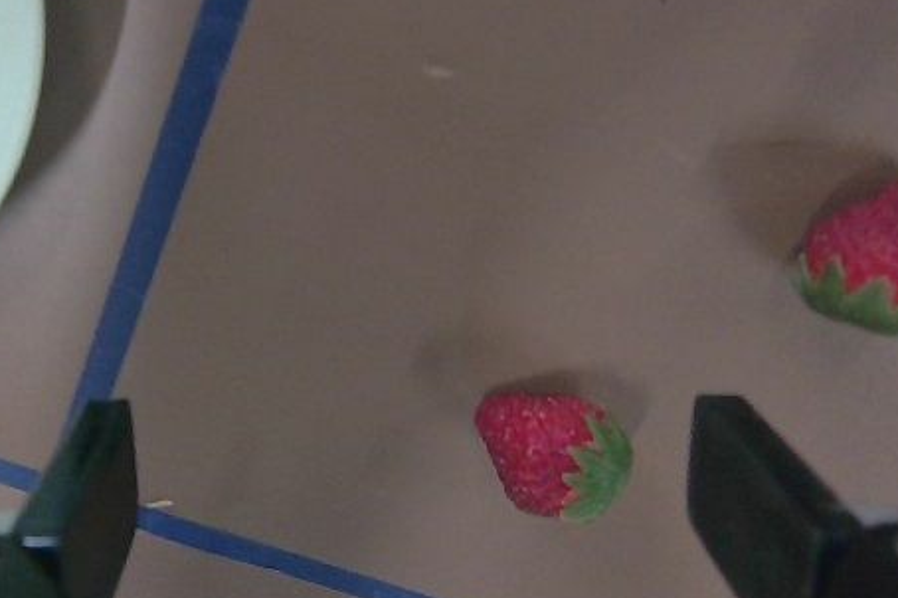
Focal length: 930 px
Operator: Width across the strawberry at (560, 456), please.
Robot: Best guess: 36 mm.
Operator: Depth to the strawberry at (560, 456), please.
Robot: 231 mm, roughly.
